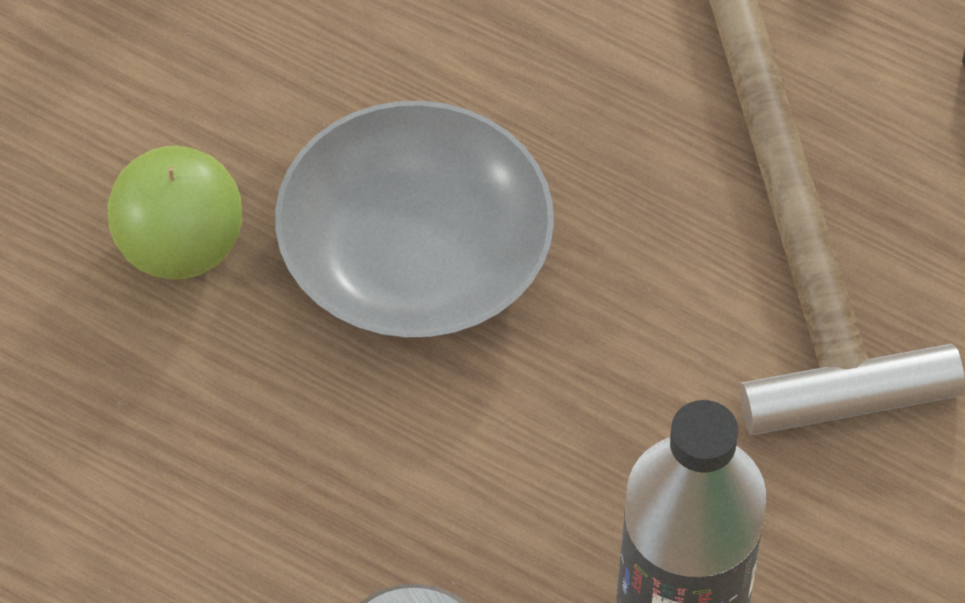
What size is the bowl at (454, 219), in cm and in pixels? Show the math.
True span ≈ 14.2 cm
Edges: (275, 219), (552, 219)
Span in the image = 552 - 275 = 277 px
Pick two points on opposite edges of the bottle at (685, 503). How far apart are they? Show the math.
True span ≈ 6.3 cm
Edges: (625, 498), (763, 511)
Span in the image = sqrt((763 - 625)^2 + (511 - 498)^2) = 139 px
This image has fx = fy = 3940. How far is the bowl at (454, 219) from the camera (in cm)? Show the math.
Distance from the camera = focal length * true span / span in the image = 3940 * 14.2 / 277 = 202.0 cm
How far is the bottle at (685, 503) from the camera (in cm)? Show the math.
Distance from the camera = focal length * true span / span in the image = 3940 * 6.3 / 139 = 178.6 cm
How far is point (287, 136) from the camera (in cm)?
207.8
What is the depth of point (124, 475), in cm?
197.3
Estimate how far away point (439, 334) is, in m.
1.982
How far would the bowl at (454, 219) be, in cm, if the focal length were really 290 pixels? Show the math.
Distance from the camera = focal length * true span / span in the image = 290 * 14.2 / 277 = 14.9 cm
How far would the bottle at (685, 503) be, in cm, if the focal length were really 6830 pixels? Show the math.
Distance from the camera = focal length * true span / span in the image = 6830 * 6.3 / 139 = 309.6 cm
